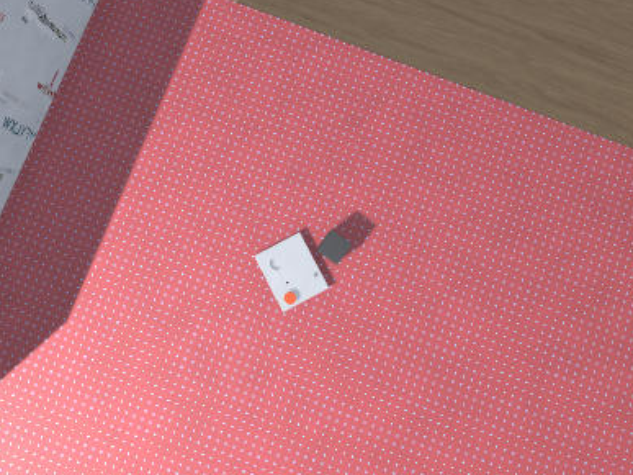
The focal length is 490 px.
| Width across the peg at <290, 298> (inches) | 0.9 |
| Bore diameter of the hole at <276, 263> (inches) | 1.0 |
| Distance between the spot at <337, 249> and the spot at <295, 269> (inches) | 3.7 |
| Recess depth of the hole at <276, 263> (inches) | 0.2 |
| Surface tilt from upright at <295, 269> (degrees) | 90 |
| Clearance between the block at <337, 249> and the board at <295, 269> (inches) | 0.5 |
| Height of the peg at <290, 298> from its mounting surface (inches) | 0.3 |
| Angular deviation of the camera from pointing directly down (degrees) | 6 |
